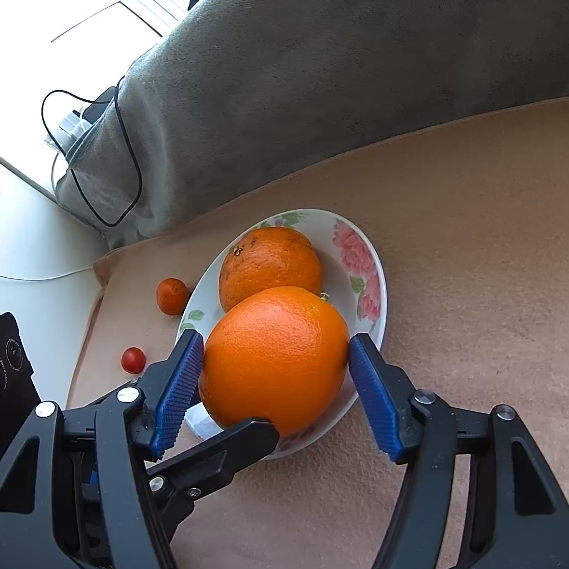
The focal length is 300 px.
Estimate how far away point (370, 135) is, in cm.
22.0
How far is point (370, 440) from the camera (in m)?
0.132
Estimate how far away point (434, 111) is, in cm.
18.1
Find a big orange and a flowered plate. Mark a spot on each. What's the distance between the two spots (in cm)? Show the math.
Big orange: pixel (272, 256), depth ≈ 17.3 cm
Flowered plate: pixel (355, 282), depth ≈ 17.1 cm
Gap across the image ≈ 5.2 cm
Depth gap = 17.3 - 17.1 = 0.2 cm
Distance = sqrt(gap across the image^2 + depth gap^2) = sqrt(5.2^2 + 0.2^2) = 5.2 cm
